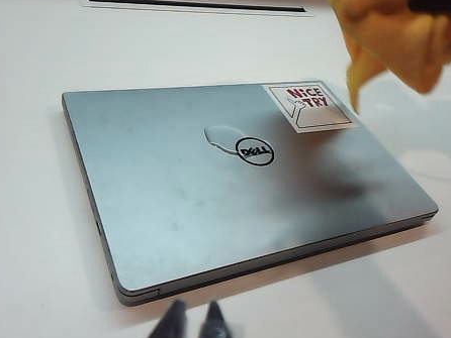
Which object would measure longer with a ruler, the dark oval logo or the laptop? The laptop
To reach the laptop, which way would the white sticker need to slide across the image, right or left? Left
Moving the white sticker toward the laptop: up or down, as seen in the picture? Down
With respect to the dark oval logo at pixel (256, 151), what is the relative position of the white sticker at pixel (305, 103) along the camera's left/right, up/down and forward/back axes? Right: 6.2 cm, up: 5.5 cm and forward: 9.4 cm
